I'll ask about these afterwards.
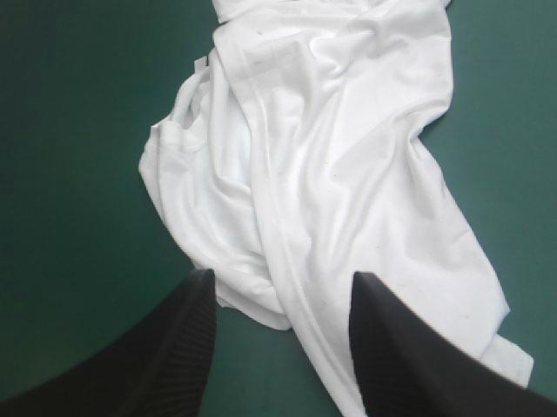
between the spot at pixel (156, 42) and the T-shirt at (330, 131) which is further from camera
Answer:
The spot at pixel (156, 42).
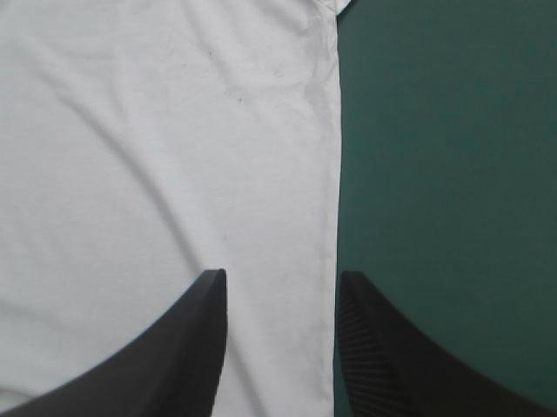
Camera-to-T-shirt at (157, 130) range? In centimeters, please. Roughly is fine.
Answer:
38 cm.
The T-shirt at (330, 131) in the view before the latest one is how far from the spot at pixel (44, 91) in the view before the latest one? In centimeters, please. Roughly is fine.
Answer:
32 cm.
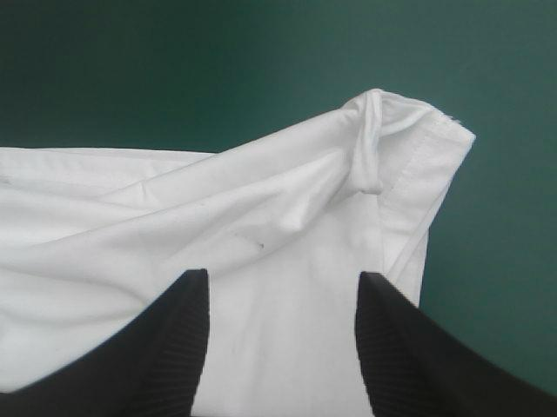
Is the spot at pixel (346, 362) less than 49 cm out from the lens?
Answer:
Yes.
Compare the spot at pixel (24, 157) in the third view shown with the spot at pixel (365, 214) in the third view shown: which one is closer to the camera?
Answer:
The spot at pixel (365, 214) in the third view shown.
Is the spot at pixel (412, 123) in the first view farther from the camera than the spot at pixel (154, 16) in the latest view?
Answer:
Yes.
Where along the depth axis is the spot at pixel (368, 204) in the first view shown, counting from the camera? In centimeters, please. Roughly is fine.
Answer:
38 cm.
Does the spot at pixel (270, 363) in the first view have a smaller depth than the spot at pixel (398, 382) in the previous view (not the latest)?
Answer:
No.
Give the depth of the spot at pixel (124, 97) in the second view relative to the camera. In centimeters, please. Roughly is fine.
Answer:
39 cm.
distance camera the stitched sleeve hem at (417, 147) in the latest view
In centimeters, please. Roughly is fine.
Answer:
25 cm.
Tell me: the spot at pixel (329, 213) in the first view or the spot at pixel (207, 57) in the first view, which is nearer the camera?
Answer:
The spot at pixel (329, 213) in the first view.
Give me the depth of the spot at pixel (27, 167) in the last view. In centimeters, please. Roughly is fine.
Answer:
31 cm.
